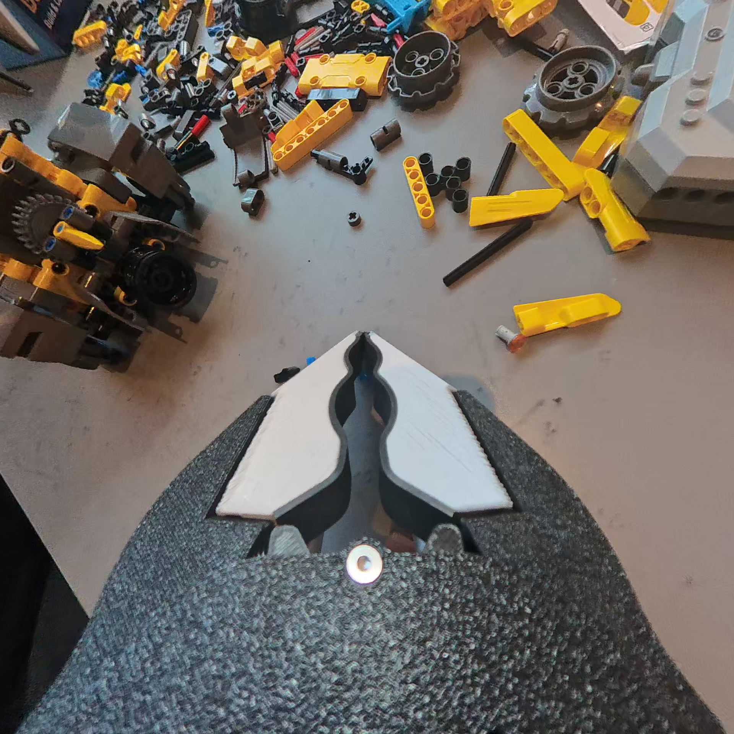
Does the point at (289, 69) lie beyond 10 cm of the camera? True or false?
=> true
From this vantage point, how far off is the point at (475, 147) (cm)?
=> 16.1 cm or so.
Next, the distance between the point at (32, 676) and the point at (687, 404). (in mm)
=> Roughly 486 mm.
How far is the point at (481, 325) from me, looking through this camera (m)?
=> Roughly 0.141 m.
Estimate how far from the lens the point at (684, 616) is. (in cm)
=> 10.2 cm.
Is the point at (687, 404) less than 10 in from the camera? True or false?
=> true
